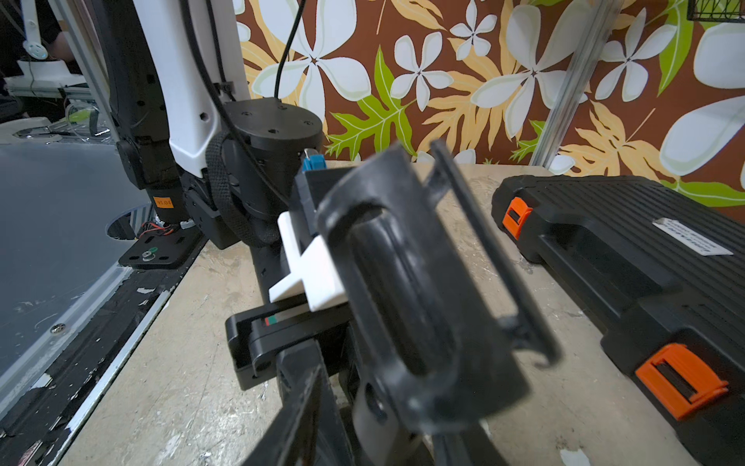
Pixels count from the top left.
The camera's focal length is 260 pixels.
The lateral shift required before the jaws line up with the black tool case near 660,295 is 26.1cm right.
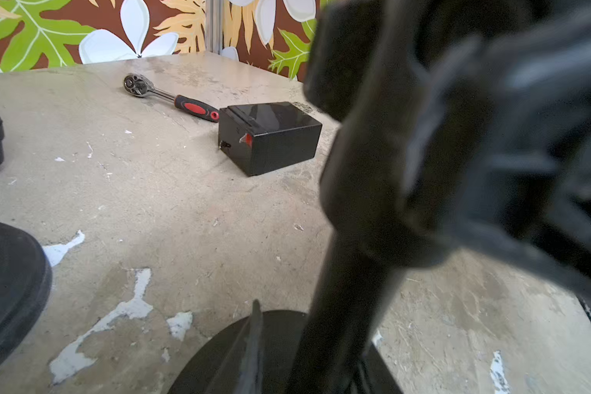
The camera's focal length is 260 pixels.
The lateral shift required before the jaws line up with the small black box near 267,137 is 3.7cm left.
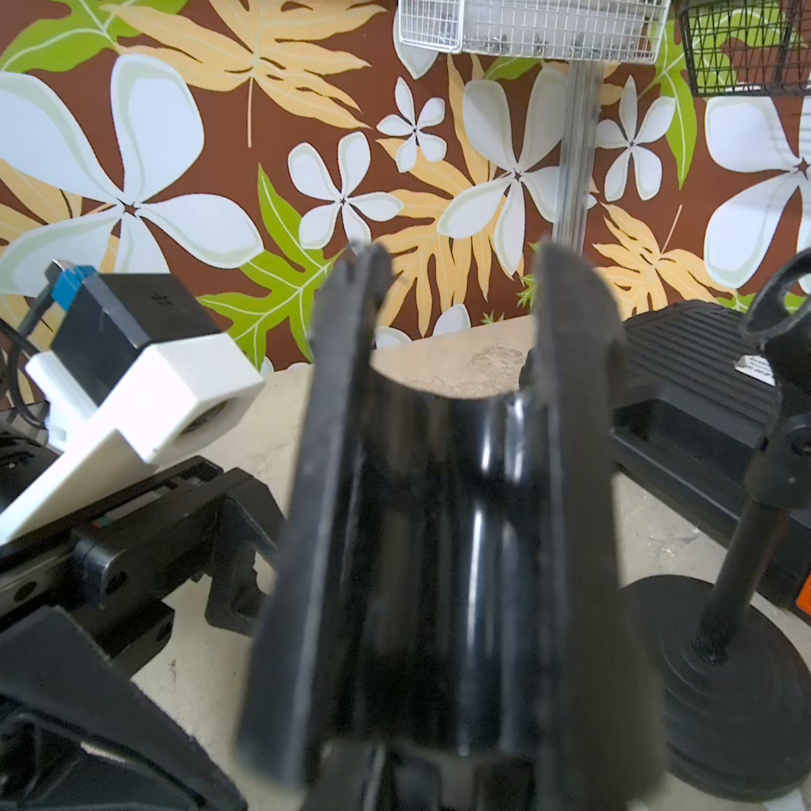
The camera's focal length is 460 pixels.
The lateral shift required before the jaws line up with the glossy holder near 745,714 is 14.3cm right.
